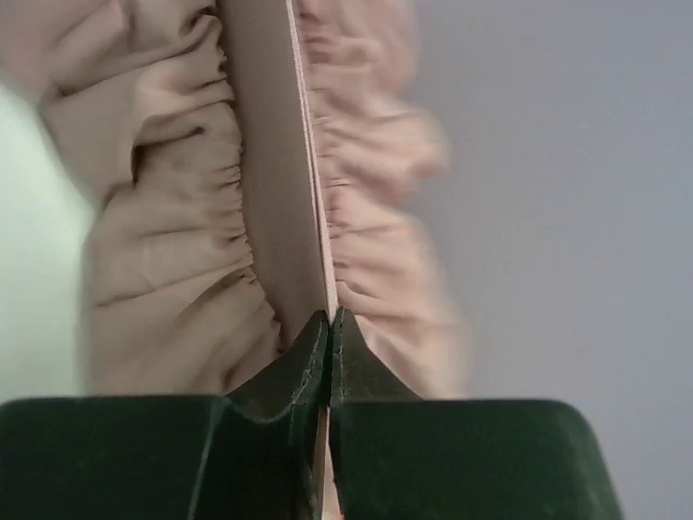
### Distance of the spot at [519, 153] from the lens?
Approximately 43.6 centimeters

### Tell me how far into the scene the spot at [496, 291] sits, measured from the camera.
Approximately 48.3 centimeters

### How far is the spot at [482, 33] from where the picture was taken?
Approximately 41.4 centimeters

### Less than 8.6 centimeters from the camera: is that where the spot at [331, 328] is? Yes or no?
No

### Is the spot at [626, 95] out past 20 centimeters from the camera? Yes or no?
Yes

